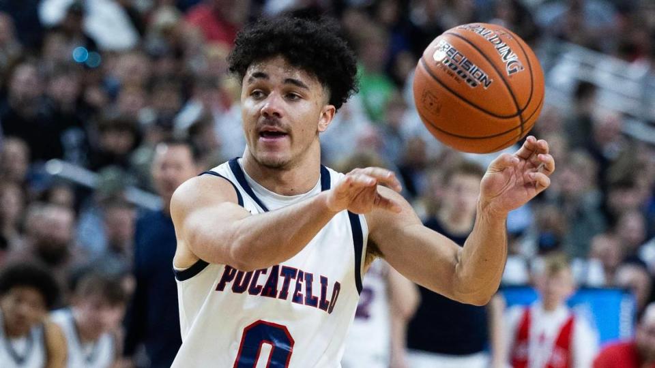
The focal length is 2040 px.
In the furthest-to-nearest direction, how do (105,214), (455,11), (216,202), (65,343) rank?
(455,11)
(105,214)
(65,343)
(216,202)

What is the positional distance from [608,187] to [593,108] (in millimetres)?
2208

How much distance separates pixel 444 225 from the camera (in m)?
13.2

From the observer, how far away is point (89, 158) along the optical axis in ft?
56.8

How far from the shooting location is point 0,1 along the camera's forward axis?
2075cm

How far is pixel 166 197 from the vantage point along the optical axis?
1212 centimetres

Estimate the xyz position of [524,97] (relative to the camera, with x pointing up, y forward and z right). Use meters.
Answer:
(0.32, 7.39, 0.71)

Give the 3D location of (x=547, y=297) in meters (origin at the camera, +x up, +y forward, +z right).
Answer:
(-0.83, 14.80, 1.60)

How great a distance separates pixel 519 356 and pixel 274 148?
787 cm

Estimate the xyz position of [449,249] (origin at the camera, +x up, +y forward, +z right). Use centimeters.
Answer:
(-22, 696, 42)

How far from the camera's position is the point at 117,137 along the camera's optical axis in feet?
56.1

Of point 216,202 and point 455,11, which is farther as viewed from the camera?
point 455,11

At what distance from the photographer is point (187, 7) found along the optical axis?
24.0m

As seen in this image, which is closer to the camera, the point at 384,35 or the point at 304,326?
the point at 304,326

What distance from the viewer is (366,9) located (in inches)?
982

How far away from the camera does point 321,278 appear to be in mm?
7051

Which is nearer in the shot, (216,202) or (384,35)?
(216,202)

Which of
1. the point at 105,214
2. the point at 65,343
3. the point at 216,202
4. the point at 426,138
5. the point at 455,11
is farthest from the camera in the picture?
the point at 455,11

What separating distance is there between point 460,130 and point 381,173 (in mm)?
1677

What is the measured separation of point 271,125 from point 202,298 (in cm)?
65

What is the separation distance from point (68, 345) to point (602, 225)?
785 centimetres

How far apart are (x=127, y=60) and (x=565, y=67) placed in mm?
8381

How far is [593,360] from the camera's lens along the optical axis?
14.7m
